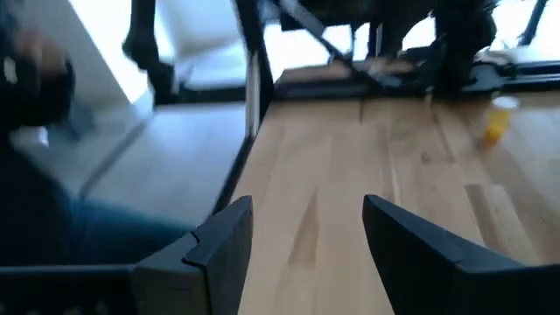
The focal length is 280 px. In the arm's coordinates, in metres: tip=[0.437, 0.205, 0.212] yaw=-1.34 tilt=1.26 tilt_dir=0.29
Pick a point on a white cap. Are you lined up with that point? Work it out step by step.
White cap: pixel (506, 103)
Where the gripper would land, going straight down: below the image
Error right in the image ≈ 0.269 m
Error up in the image ≈ 0.275 m
Image right, in the arm's axes = (cos(yaw), sin(yaw)) = (cos(-1.34), sin(-1.34)) = (0.229, -0.973)
Image up, in the arm's axes = (-sin(yaw), cos(yaw)) = (0.973, 0.229)
Move = error right · image right + error up · image up = 0.269 · (0.229, -0.973) + 0.275 · (0.973, 0.229) = (0.329, -0.199) m
Goal = tip + move = (0.437, 0.205) + (0.329, -0.199) = (0.766, 0.006) m
Distance to move = √(0.329² + (-0.199)²) = 0.385 m
Lined up (within 0.02 m)? 0.385 ≥ 0.02, so no
